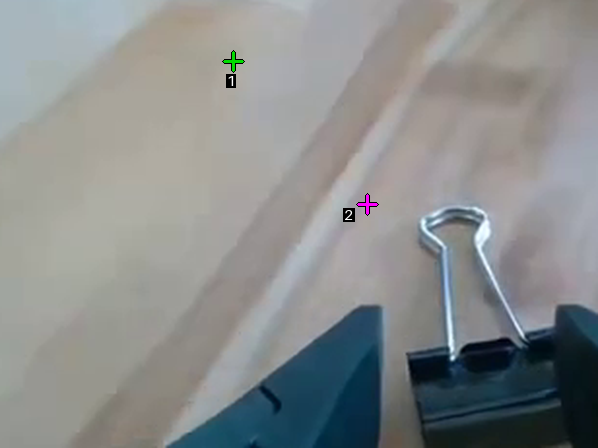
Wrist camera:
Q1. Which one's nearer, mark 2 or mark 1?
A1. mark 2

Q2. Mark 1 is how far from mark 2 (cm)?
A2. 5.9

